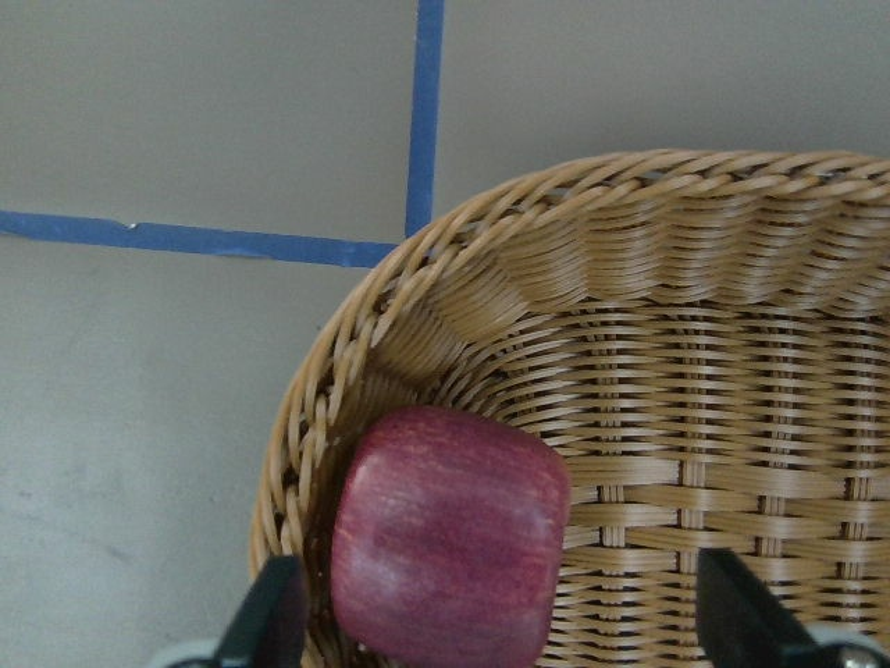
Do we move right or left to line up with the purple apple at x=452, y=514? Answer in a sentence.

Relative to the end effector, the purple apple at x=452, y=514 falls on the left.

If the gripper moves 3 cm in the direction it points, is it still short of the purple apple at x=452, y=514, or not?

no

